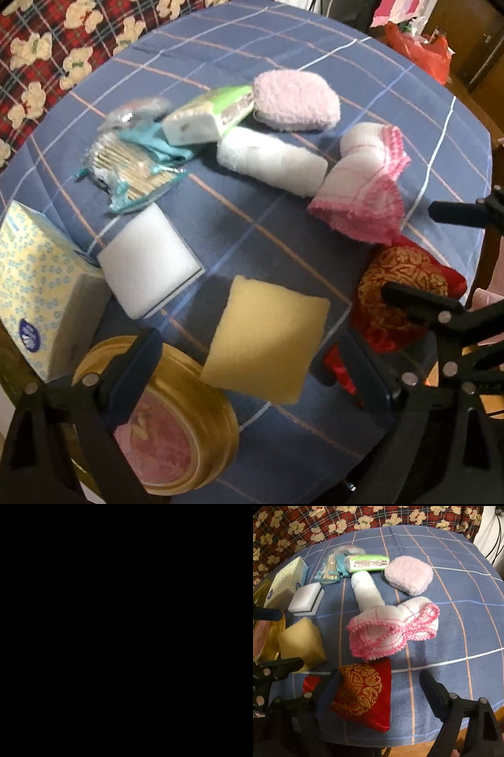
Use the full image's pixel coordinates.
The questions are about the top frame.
Seen from the camera, which is farther off, the pink lid at pixel [163, 427] or the green packet at pixel [210, 112]?
The green packet
Seen from the camera, which is farther off, point [51, 340] or point [179, 154]?
Point [179, 154]
Seen from the camera, which is farther off, point [78, 344] or point [181, 67]?
Point [181, 67]
Seen from the camera, which is farther off, the yellow sponge at pixel [268, 341] or point [365, 357]?
The yellow sponge at pixel [268, 341]
Distance between the yellow sponge at pixel [268, 341] and point [181, 67] please
31.6 cm
The green packet at pixel [210, 112] from the pink lid at pixel [163, 427], distance?
19.1 cm
